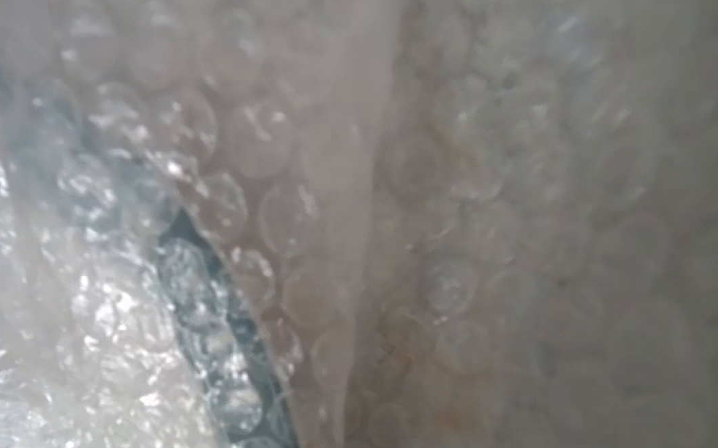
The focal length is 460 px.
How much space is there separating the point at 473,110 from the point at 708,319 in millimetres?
47

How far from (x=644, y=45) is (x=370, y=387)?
2.57 inches

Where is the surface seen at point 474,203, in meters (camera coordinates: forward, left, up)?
(0.085, -0.019, 0.002)

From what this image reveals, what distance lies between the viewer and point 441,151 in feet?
0.279

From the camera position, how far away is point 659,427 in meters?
0.081

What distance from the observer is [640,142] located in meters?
0.081

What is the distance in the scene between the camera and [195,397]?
0.085 meters

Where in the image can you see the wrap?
[234, 338]

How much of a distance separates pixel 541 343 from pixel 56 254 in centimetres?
8.9

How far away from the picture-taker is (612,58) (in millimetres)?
81

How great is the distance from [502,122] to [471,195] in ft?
0.038

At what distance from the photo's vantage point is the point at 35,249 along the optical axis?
77 millimetres

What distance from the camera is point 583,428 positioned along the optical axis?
83 mm

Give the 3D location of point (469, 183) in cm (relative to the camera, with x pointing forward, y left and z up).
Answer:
(8.5, -1.8, 0.6)

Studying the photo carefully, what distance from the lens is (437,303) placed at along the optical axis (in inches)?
3.33
